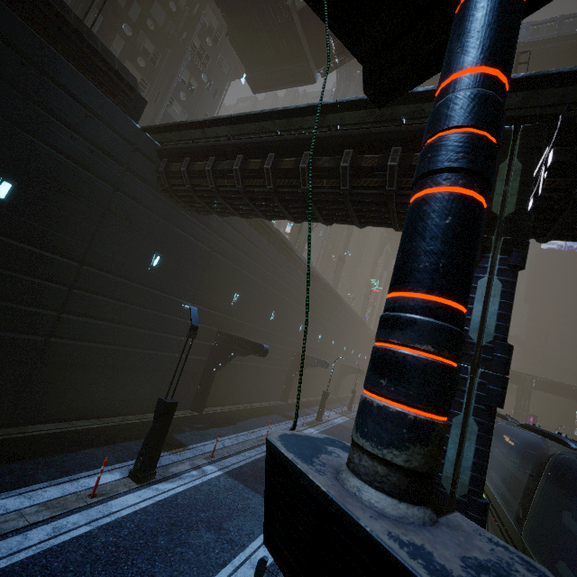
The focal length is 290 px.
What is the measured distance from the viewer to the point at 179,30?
2378 centimetres

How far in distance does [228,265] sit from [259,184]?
333 inches

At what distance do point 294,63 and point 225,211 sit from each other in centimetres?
1708

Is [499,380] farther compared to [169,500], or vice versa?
[169,500]

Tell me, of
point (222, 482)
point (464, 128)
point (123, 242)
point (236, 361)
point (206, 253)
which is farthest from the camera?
point (236, 361)

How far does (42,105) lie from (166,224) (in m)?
5.63

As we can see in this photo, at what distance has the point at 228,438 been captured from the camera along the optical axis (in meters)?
14.6

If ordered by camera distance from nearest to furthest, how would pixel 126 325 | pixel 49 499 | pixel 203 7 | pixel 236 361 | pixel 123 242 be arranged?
pixel 49 499
pixel 123 242
pixel 126 325
pixel 236 361
pixel 203 7

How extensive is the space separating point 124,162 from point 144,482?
11466 millimetres

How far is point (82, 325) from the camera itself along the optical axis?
11.1 metres

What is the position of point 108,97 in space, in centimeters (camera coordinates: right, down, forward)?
(-683, -724, 1096)

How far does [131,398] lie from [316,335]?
74.5ft

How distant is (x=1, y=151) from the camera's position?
27.8 ft

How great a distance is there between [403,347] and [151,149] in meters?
14.3

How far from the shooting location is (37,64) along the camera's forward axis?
344 inches

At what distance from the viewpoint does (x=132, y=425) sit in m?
12.7

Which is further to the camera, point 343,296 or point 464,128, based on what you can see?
point 343,296

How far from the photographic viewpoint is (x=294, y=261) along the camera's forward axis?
85.7 ft

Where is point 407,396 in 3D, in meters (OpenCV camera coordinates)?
(0.36, 0.32, 0.86)

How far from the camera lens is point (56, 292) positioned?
10.2 m

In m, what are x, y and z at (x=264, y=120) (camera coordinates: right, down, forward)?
(-0.79, -5.54, 9.50)

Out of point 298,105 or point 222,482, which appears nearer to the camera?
point 298,105

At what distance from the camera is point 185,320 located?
15641mm
